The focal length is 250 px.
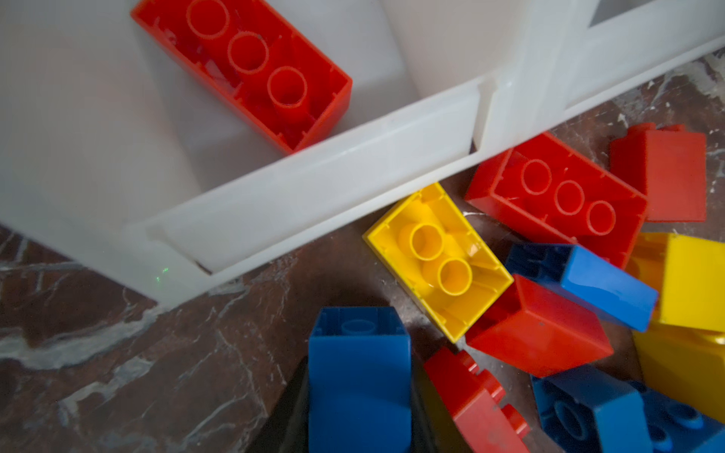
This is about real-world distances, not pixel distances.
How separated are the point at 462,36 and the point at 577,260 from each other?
0.265 ft

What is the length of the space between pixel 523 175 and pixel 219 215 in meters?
0.109

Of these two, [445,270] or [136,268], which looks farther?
[445,270]

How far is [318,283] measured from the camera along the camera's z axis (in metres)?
0.110

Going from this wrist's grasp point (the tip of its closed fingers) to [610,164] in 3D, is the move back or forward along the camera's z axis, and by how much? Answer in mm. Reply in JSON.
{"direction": "forward", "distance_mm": 32}

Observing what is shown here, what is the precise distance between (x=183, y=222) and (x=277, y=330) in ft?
0.205

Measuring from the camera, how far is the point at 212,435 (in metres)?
0.104

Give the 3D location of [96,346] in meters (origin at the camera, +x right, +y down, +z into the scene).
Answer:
(-0.104, 0.045, 0.100)

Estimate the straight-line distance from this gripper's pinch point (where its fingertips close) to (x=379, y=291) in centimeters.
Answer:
3.2

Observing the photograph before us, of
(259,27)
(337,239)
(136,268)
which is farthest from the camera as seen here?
(337,239)

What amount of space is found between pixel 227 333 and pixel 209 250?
5.2 cm

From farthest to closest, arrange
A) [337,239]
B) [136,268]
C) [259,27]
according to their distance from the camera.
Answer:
[337,239], [259,27], [136,268]

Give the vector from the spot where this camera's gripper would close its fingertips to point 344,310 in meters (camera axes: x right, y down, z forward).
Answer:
(-0.006, -0.019, 0.009)

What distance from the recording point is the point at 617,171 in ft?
0.402

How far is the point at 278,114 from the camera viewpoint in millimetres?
90

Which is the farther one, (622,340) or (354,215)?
(622,340)

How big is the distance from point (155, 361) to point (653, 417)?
20.5cm

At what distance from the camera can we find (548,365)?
103mm

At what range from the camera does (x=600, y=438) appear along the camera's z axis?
9.1 centimetres

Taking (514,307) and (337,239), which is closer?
(514,307)

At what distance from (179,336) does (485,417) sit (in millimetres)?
118

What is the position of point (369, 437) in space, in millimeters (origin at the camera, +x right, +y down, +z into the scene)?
(2, 60, 77)

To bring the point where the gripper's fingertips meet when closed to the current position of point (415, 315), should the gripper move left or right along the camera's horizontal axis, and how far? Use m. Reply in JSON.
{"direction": "right", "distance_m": 0.025}

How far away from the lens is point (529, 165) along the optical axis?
101 mm

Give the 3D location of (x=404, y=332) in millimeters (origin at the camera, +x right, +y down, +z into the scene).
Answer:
(14, 32, 83)

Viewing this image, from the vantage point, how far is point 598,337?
0.091 m

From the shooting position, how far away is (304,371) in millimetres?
83
